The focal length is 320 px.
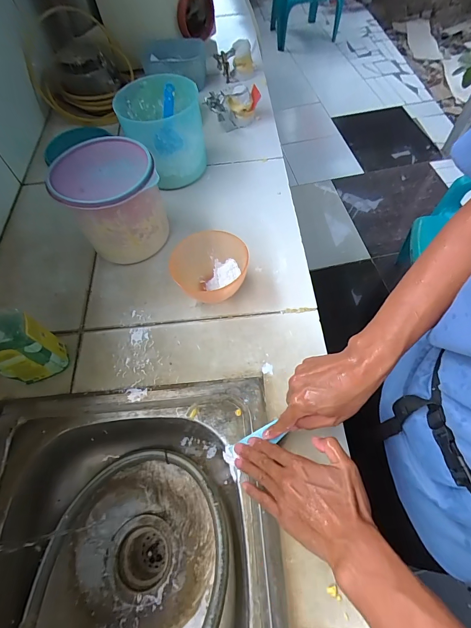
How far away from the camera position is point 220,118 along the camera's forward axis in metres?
0.79

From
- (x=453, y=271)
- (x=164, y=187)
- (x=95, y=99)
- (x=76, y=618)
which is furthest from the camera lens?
(x=95, y=99)

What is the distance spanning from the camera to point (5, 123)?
688 mm

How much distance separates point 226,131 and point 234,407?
66.8cm

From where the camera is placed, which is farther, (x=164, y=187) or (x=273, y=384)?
(x=164, y=187)

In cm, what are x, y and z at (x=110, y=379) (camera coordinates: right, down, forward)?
(-19.5, 10.2, 50.4)

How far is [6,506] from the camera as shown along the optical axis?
0.44 m

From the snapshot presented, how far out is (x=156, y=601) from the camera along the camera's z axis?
46.0 cm

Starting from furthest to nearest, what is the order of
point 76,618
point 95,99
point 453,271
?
1. point 95,99
2. point 76,618
3. point 453,271

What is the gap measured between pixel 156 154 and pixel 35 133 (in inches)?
15.20

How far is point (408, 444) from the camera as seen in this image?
1.397ft

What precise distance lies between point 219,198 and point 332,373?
48.0cm

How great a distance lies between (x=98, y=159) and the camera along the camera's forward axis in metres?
0.53

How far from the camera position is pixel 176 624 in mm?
449

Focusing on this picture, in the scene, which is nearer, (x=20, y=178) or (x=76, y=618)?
(x=76, y=618)

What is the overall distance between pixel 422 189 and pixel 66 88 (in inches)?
71.47

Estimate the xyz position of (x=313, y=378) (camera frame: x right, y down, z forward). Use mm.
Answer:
(93, 77, 385)

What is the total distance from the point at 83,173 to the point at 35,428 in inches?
15.61

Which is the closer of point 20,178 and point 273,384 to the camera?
point 273,384

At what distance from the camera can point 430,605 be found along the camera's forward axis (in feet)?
0.79

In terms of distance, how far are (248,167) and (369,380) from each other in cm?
57.1

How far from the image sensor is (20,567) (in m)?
0.46

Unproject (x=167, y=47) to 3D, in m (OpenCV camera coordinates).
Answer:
(-0.177, -0.693, 0.840)
